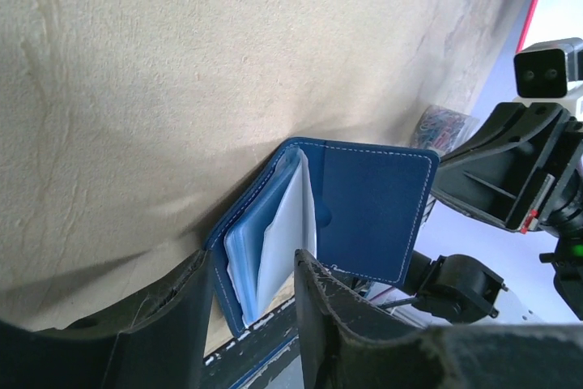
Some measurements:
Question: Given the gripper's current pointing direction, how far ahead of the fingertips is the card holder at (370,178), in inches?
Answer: For the fingertips to be even with the card holder at (370,178), the arm must advance 2.0 inches.

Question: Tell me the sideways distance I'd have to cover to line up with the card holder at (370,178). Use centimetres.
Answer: Centering the tool tip on the card holder at (370,178) calls for a sideways translation of 6.1 centimetres to the right.

